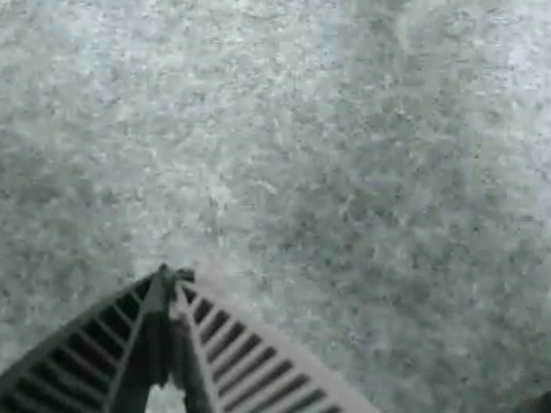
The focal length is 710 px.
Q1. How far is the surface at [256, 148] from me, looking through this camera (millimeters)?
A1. 199 millimeters

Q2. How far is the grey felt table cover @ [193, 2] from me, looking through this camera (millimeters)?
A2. 215 millimeters

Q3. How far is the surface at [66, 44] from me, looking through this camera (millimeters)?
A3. 203 millimeters

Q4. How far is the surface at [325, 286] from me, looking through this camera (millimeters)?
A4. 187 millimeters

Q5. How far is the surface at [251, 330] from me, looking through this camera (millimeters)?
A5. 112 millimeters

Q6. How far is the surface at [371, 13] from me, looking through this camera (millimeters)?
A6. 224 millimeters

